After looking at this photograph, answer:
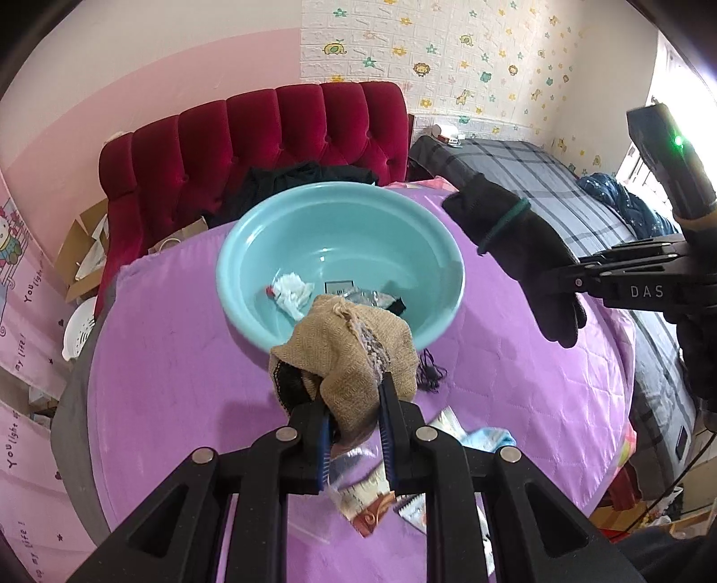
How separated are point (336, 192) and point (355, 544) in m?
0.42

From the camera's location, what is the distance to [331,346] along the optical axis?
0.327 feet

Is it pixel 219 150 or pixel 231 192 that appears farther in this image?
pixel 231 192

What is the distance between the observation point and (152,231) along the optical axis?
0.78 metres

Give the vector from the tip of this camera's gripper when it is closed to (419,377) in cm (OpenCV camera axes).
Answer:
(7.5, 4.1, 17.0)

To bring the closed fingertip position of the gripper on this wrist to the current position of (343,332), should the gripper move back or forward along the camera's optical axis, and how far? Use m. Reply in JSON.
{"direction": "back", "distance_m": 0.029}

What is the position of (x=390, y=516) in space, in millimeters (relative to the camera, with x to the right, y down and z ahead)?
(38, 206, 219)

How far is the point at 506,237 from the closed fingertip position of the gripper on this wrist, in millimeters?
141

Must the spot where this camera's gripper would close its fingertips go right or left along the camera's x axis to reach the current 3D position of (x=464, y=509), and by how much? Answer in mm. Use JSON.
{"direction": "right", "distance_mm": 25}

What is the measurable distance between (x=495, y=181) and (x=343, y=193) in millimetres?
947

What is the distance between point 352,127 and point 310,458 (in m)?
1.09

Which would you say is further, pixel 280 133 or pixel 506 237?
pixel 280 133

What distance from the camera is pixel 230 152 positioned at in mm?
770

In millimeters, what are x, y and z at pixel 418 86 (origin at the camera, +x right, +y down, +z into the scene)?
(309, -1051, 958)

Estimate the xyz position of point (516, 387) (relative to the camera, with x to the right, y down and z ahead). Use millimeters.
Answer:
(206, 97, 296)

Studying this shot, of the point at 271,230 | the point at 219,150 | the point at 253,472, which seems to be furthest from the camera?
the point at 219,150

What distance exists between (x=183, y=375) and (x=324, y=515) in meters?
0.23

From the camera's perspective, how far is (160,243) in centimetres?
75.3

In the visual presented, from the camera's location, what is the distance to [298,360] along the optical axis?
10.3 centimetres

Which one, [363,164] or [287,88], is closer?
[287,88]

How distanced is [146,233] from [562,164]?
2.38 metres

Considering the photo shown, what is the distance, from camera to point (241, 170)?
82.2 centimetres

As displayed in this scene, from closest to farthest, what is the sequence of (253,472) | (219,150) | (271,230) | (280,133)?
(253,472) < (271,230) < (219,150) < (280,133)

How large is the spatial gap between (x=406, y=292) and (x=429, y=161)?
1.07 metres

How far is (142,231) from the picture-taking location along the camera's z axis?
0.72 meters

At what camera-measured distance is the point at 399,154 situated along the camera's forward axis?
3.389ft

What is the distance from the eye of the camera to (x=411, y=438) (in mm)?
75
